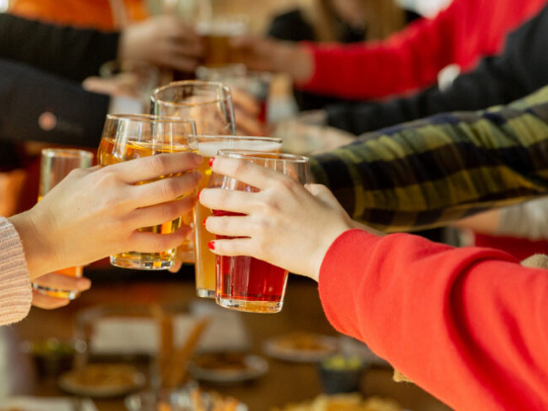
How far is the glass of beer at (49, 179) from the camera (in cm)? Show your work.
Edge pixels: (67, 148), (54, 297)
True size ≈ 17.7 cm
Apparent size = sqrt((67 - 54)^2 + (297 - 148)^2) = 150 px
Focal length ≈ 890 px
Depth = focal length * true size / apparent size = 890 * 17.7 / 150 = 105.0 cm
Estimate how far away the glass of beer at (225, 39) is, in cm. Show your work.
Edge pixels: (196, 30), (248, 30)
True size ≈ 11.5 cm
Apparent size = 248 - 196 = 52 px
Depth = focal length * true size / apparent size = 890 * 11.5 / 52 = 196.8 cm
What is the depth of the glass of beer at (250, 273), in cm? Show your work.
Edge pixels: (262, 152), (251, 312)
True size ≈ 15.5 cm
Apparent size = sqrt((262 - 251)^2 + (312 - 152)^2) = 160 px
Depth = focal length * true size / apparent size = 890 * 15.5 / 160 = 86.2 cm
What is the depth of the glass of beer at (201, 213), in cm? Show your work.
Edge pixels: (217, 135), (214, 298)
True size ≈ 16.9 cm
Apparent size = sqrt((217 - 214)^2 + (298 - 135)^2) = 163 px
Depth = focal length * true size / apparent size = 890 * 16.9 / 163 = 92.3 cm
